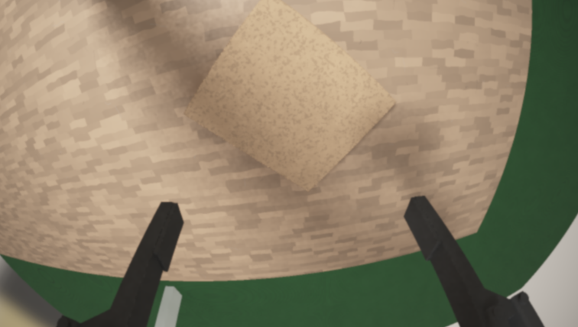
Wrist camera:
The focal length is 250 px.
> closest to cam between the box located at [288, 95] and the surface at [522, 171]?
The box located at [288, 95].
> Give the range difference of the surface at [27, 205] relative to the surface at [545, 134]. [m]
-0.820 meters.
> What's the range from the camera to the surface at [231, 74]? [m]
0.215 meters.
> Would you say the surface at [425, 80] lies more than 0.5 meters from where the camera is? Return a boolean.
False
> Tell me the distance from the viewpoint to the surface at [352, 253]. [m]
0.416 meters.
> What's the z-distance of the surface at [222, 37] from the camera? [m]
0.220 meters.
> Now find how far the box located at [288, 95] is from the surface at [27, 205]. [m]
0.594 meters.
